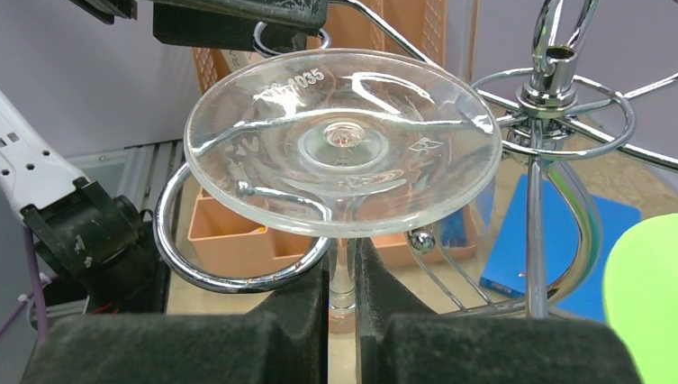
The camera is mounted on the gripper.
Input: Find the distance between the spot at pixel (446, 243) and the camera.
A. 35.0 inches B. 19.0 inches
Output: B
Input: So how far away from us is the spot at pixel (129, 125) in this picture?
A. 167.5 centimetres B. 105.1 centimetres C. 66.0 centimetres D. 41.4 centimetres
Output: C
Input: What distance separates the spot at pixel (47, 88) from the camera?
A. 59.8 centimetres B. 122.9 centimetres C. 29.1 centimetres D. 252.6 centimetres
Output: A
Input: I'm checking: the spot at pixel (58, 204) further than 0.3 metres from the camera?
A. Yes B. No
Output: A
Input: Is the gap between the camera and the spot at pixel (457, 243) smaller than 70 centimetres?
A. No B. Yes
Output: B
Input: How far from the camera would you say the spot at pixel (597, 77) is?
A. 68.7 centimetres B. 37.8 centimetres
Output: A
